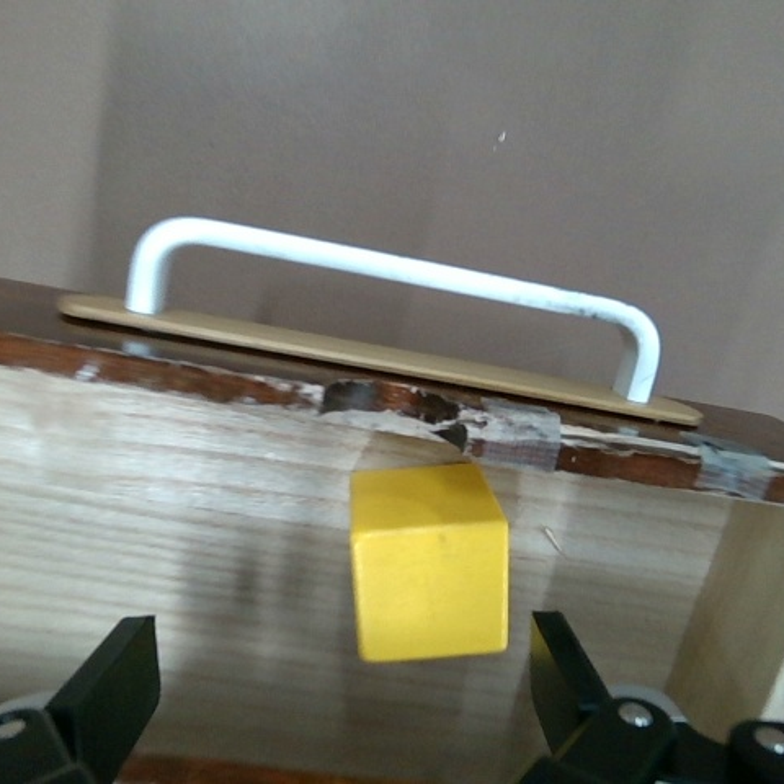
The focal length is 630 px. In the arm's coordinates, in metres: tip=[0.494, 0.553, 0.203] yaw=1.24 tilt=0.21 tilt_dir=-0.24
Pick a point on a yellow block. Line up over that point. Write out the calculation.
Yellow block: pixel (428, 557)
Going straight down, the gripper lands at: (349, 566)
Gap right in the image: about 0.023 m
Gap up in the image: about 0.003 m
Image right, in the arm's axes = (cos(yaw), sin(yaw)) = (cos(1.24), sin(1.24)) = (0.325, 0.946)
Image up, in the arm's axes = (-sin(yaw), cos(yaw)) = (-0.946, 0.325)
Move = gap right * image right + gap up * image up = 0.023 * (0.325, 0.946) + 0.003 * (-0.946, 0.325) = (0.005, 0.023) m
New position = tip + move = (0.494, 0.553) + (0.005, 0.023) = (0.499, 0.576) m
Length of the move = sqrt(0.005^2 + 0.023^2) = 0.024 m
Lined up to begin with (within 0.02 m)? 0.024 >= 0.02, so no
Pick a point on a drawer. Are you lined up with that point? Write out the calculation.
Drawer: pixel (190, 541)
Going straight down, the gripper lands at: (349, 566)
Gap right in the image: about -0.064 m
Gap up in the image: about -0.023 m (as if seen from straight overhead; perspective puts the point's pixel above the landing spot)
Image right, in the arm's axes = (cos(yaw), sin(yaw)) = (cos(1.24), sin(1.24)) = (0.325, 0.946)
Image up, in the arm's axes = (-sin(yaw), cos(yaw)) = (-0.946, 0.325)
Move = gap right * image right + gap up * image up = -0.064 * (0.325, 0.946) + (-0.023) * (-0.946, 0.325) = (0.001, -0.068) m
New position = tip + move = (0.494, 0.553) + (0.001, -0.068) = (0.495, 0.485) m
Length of the move = sqrt(0.001^2 + (-0.068)^2) = 0.068 m
Lined up (within 0.02 m)? 0.068 >= 0.02, so no
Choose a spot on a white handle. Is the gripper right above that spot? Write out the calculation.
White handle: pixel (404, 271)
Going straight down, the gripper lands at: (349, 566)
Gap right in the image: about 0.018 m
Gap up in the image: about 0.083 m
Image right, in the arm's axes = (cos(yaw), sin(yaw)) = (cos(1.24), sin(1.24)) = (0.325, 0.946)
Image up, in the arm's axes = (-sin(yaw), cos(yaw)) = (-0.946, 0.325)
Move = gap right * image right + gap up * image up = 0.018 * (0.325, 0.946) + 0.083 * (-0.946, 0.325) = (-0.073, 0.044) m
New position = tip + move = (0.494, 0.553) + (-0.073, 0.044) = (0.421, 0.597) m
Length of the move = sqrt((-0.073)^2 + 0.044^2) = 0.085 m
Lined up (within 0.02 m)? 0.085 >= 0.02, so no
